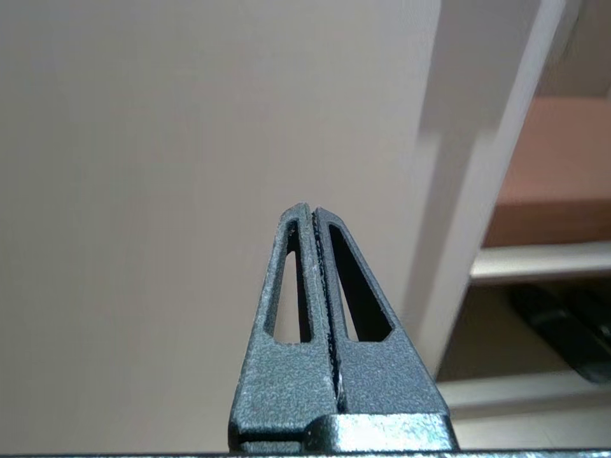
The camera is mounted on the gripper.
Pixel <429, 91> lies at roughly 35.2 centimetres from the camera.
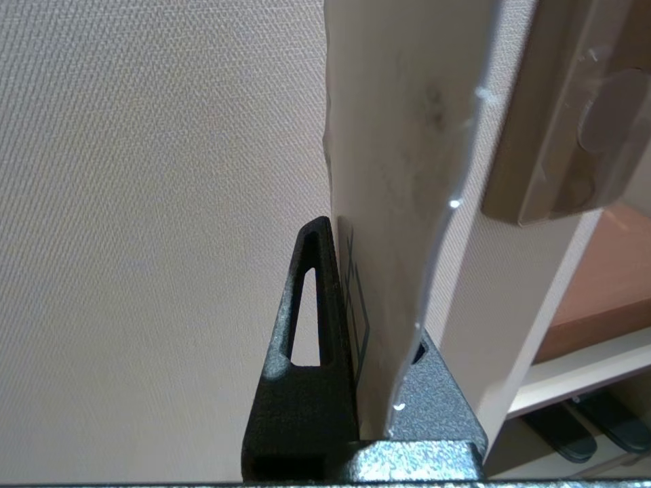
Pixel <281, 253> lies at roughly 18.8 centimetres from the camera.
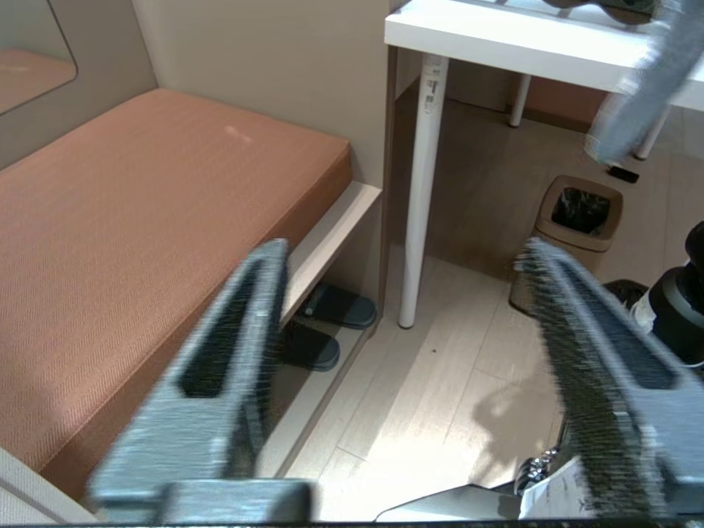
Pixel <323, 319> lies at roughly 104.5 centimetres from the camera.
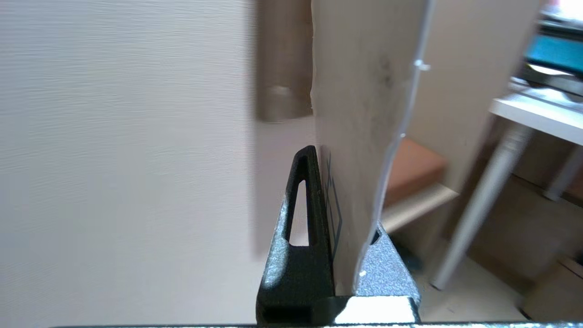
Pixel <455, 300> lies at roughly 101.5 centimetres from the camera.
